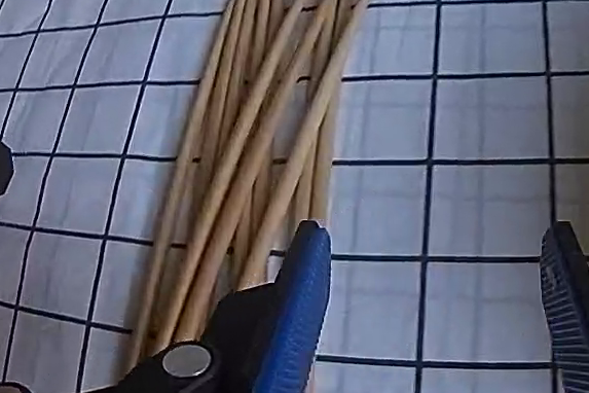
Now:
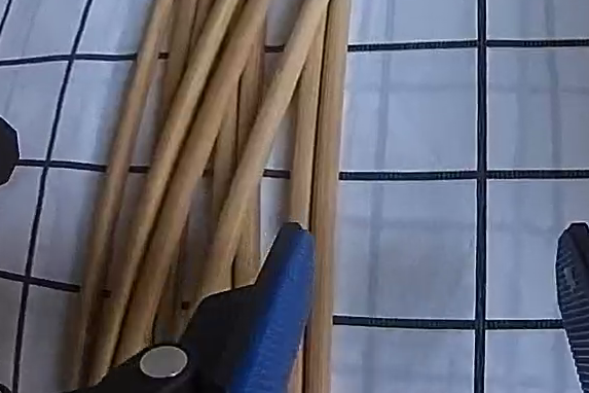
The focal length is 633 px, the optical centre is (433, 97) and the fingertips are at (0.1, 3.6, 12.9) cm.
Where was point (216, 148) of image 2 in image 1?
[236, 233]
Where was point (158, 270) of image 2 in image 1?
[194, 317]
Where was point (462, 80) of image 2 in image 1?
[414, 190]
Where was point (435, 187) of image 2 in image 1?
[392, 266]
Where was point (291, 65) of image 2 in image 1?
[292, 173]
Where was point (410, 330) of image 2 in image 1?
[371, 366]
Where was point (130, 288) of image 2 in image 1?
[172, 330]
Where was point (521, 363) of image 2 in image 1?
[447, 392]
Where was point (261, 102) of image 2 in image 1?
[269, 200]
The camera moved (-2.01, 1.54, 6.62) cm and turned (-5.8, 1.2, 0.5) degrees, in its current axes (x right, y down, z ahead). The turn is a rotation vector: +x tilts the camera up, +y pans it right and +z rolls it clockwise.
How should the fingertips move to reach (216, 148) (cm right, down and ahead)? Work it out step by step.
Match in image 1: (236, 233)
Lens distortion: too large to triangulate
Depth ~ 17.1 cm
Right of the camera ~ -6.1 cm
Down from the camera ~ 1.4 cm
Offset = (right, down, depth) - fingertips = (-6.1, 1.4, 17.1) - (0.1, 3.6, 12.9) = (-6.2, -2.2, 4.2) cm
Would closing now pinch that exact spot? no
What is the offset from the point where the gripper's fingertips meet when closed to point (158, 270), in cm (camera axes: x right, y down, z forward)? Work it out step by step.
Match in image 1: (194, 317)
Lens distortion: too large to triangulate
Depth ~ 15.3 cm
Right of the camera ~ -7.3 cm
Down from the camera ~ 4.6 cm
Offset = (right, down, depth) - fingertips = (-7.3, 4.6, 15.3) - (0.1, 3.6, 12.9) = (-7.4, 1.0, 2.4) cm
Would closing now pinch that exact spot? no
